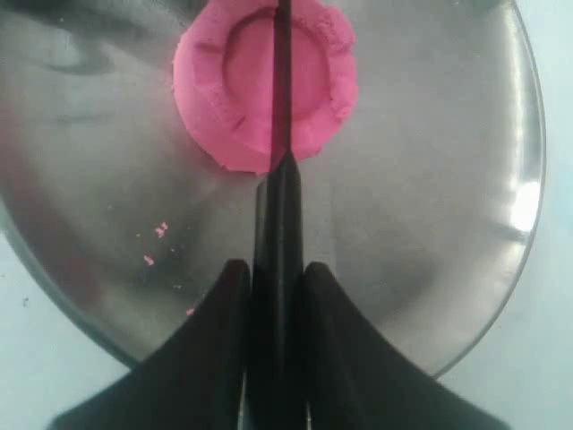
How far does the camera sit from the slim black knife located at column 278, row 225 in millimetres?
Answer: Around 115 millimetres
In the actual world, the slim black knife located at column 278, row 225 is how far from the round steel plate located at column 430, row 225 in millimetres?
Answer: Around 114 millimetres
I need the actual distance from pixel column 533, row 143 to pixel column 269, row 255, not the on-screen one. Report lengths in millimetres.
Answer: Around 191 millimetres
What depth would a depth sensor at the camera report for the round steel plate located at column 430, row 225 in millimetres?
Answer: Around 206 millimetres
